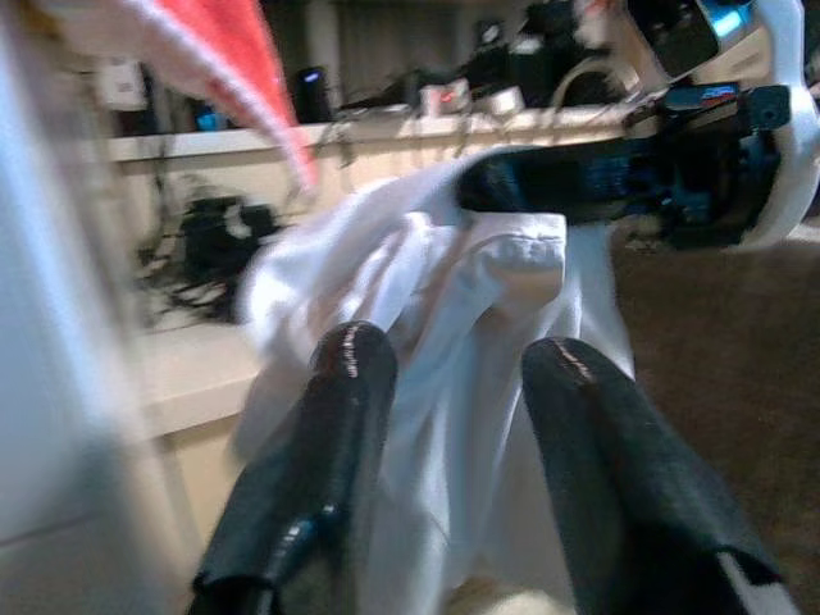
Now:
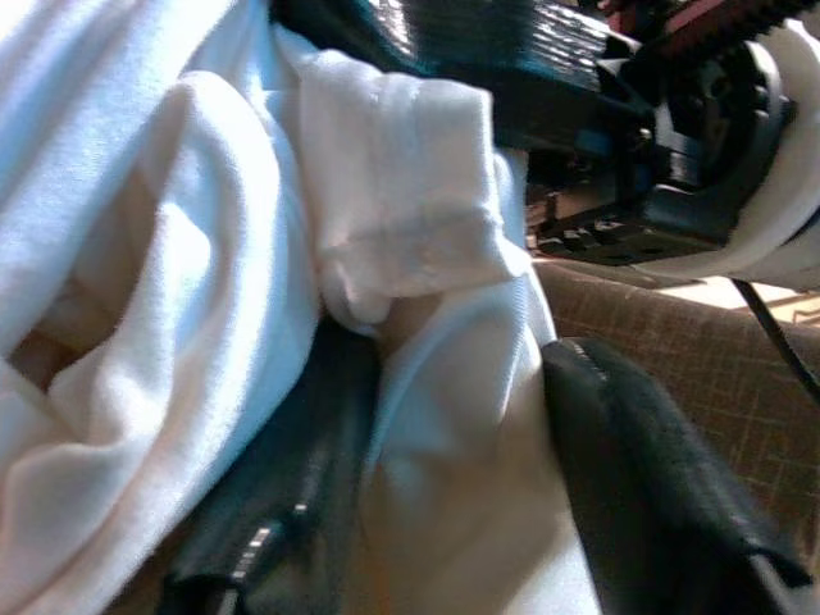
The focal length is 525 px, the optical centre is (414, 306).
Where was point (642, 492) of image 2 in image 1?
on the gripper
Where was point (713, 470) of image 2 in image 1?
on the gripper
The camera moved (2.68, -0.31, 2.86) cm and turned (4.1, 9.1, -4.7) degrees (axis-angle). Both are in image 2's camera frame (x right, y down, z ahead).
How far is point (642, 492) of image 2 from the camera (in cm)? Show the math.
Same point in image 1: it moves with the camera, so can't triangulate
Estimated depth ≈ 6.1 cm
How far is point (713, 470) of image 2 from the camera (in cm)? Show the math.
Same point in image 1: it moves with the camera, so can't triangulate
Estimated depth ≈ 6.0 cm
